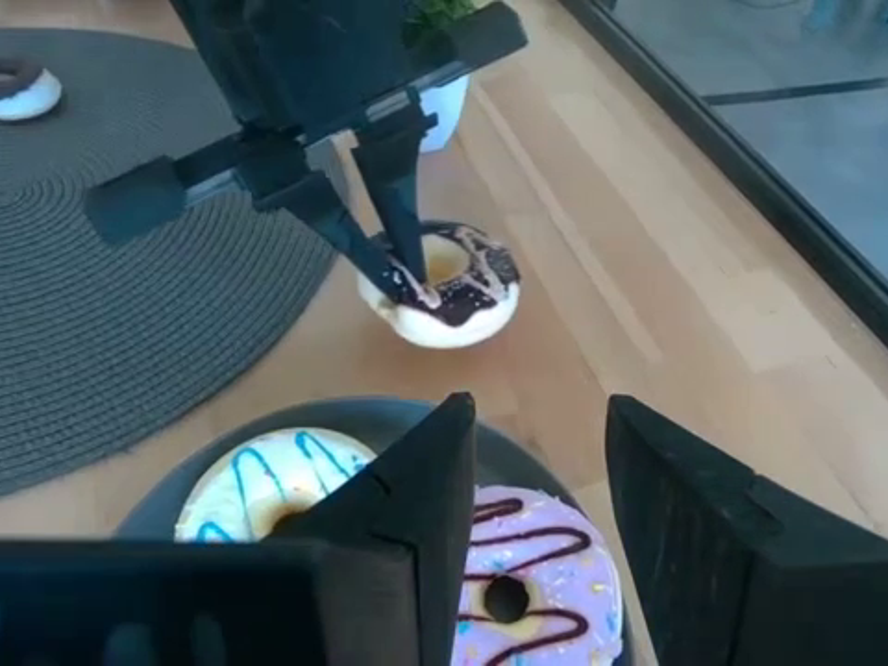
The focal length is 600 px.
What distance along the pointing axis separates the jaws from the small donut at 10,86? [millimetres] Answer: 303 millimetres.
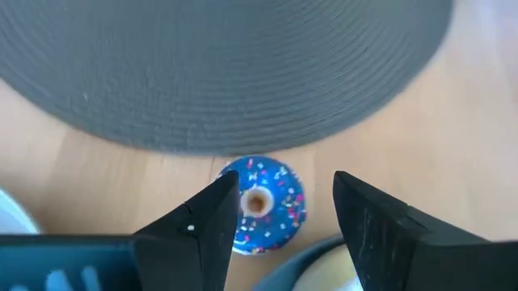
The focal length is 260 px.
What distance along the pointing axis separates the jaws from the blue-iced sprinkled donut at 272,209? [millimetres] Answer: 9 millimetres.
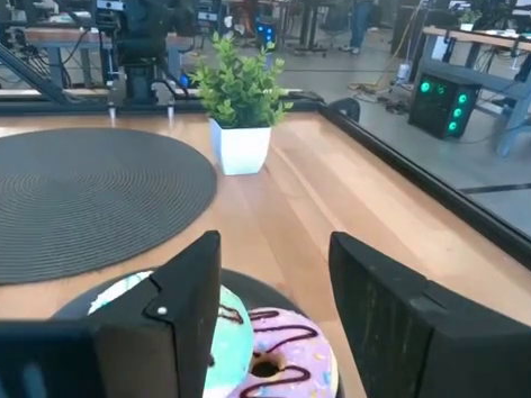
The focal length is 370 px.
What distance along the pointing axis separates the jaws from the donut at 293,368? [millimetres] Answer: 58 millimetres.
